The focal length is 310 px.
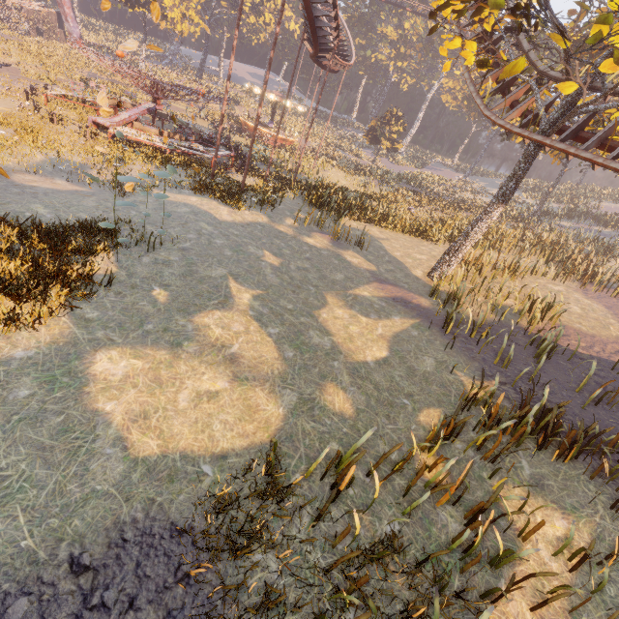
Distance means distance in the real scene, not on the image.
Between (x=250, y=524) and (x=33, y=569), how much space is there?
2511 mm

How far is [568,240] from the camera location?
2405 cm

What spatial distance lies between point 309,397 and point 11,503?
15.9 feet

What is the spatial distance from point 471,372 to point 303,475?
6440 millimetres

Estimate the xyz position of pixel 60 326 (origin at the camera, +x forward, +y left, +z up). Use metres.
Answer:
(6.17, 4.97, -0.34)

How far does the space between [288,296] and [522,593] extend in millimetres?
8169

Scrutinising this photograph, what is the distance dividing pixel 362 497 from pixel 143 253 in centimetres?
850

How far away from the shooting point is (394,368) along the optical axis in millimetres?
8773

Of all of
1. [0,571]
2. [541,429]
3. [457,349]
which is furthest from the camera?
[457,349]

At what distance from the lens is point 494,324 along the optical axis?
1184 cm

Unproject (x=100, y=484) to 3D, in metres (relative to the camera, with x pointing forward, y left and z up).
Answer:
(4.34, 2.94, -2.45)

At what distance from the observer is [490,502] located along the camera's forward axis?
206 inches

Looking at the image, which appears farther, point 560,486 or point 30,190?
point 30,190

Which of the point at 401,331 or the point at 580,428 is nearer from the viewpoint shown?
the point at 580,428

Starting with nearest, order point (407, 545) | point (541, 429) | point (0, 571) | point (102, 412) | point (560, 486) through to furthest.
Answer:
1. point (0, 571)
2. point (407, 545)
3. point (102, 412)
4. point (560, 486)
5. point (541, 429)

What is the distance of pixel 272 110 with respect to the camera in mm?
39656

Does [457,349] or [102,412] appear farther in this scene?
[457,349]

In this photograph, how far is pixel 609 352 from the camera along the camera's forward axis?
36.8 ft

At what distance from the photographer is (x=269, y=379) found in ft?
22.7

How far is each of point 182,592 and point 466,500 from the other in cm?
516

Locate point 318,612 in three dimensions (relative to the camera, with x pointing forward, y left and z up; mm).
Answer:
(4039, -120, -3957)

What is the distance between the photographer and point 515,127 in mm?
11617

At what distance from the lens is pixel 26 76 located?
82.1 feet
